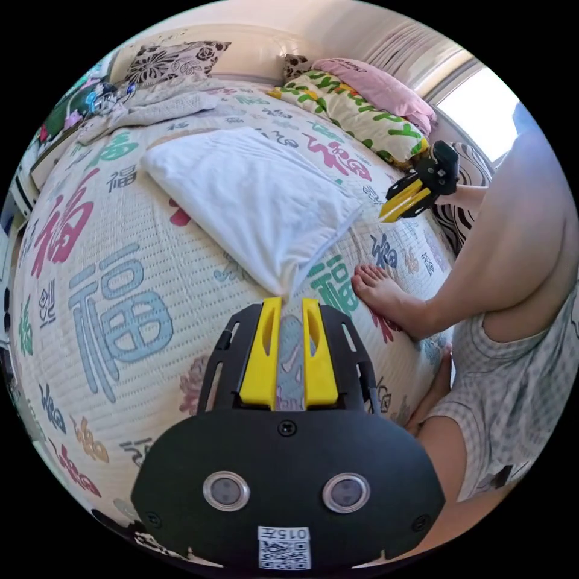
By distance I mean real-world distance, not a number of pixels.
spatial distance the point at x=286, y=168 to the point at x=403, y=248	35.0 centimeters.
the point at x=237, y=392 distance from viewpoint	6.1 centimeters.
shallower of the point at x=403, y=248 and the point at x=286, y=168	The point at x=286, y=168.
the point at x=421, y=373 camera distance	31.2 centimeters.
